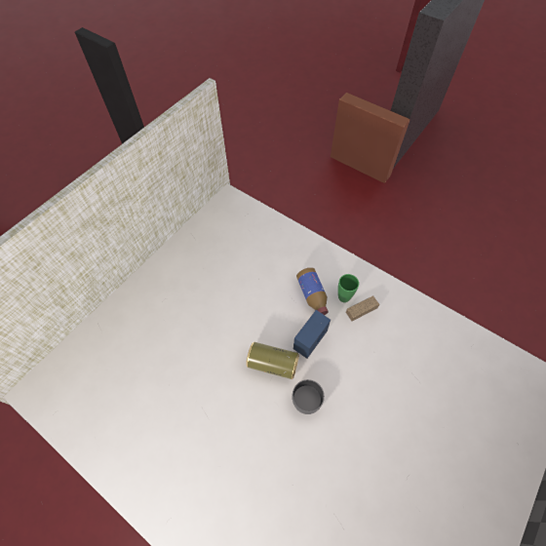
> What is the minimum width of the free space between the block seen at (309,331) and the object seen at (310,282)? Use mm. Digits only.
12
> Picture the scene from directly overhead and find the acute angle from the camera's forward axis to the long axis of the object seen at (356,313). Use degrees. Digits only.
63
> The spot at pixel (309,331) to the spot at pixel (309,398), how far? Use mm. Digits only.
162
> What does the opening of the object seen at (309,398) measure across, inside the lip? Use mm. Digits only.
72
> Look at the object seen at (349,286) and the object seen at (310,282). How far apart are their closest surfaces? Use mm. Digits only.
32
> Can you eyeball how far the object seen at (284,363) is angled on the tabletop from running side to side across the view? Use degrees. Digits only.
15
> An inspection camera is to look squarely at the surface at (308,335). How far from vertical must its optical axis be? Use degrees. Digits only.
0
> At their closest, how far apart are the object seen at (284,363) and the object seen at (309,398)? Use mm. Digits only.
17
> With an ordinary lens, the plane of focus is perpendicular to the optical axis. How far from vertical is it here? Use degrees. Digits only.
59
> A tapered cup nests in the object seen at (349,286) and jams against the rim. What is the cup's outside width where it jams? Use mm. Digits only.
48
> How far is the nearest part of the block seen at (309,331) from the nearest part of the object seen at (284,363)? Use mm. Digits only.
13
